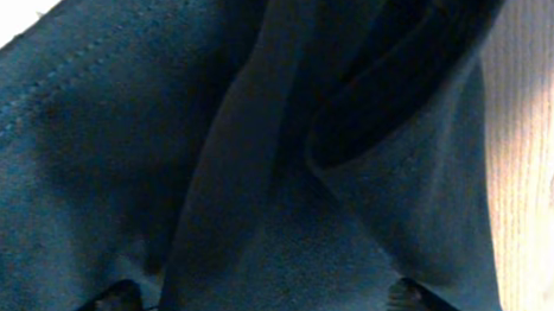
Which lies at a shorter distance from the camera: pixel column 169, row 57 or pixel column 490, row 75? Tell me briefly.
Answer:
I'd say pixel column 169, row 57.
What's the z-distance of pixel column 214, row 54 from the camera? Give it in cm. Tell me briefly.
Answer:
It's 8.2 cm away.
How much distance separates the camera from pixel column 140, row 230? Give it in cm. Tell me briefly.
Answer:
I'd say 9.7 cm.
